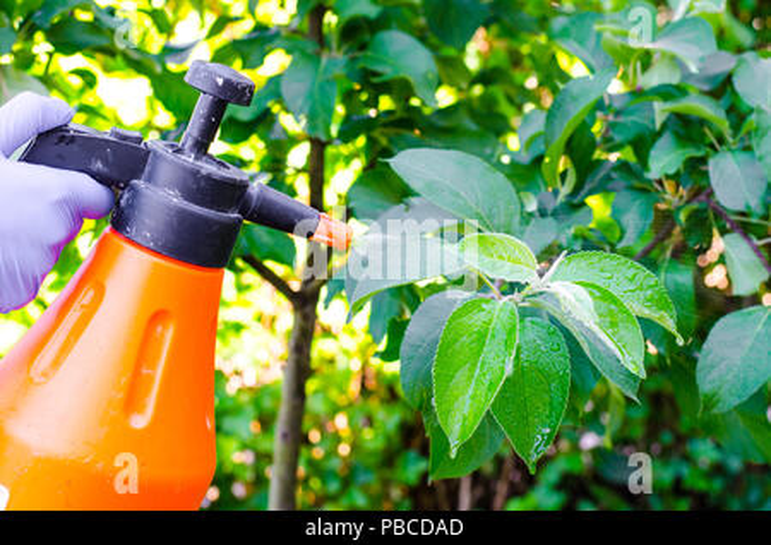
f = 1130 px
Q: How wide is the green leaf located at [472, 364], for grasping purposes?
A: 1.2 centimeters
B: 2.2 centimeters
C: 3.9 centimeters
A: C: 3.9 centimeters
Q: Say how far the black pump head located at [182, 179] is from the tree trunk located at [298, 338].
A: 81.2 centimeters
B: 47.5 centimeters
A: B: 47.5 centimeters
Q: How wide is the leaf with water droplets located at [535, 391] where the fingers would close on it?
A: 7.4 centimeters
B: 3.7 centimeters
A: B: 3.7 centimeters
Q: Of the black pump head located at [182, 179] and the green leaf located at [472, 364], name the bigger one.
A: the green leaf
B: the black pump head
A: B: the black pump head
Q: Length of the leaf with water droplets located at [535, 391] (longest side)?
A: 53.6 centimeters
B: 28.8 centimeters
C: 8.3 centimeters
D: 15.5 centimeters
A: C: 8.3 centimeters
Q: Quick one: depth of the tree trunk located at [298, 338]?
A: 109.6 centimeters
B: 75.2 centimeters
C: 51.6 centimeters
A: A: 109.6 centimeters
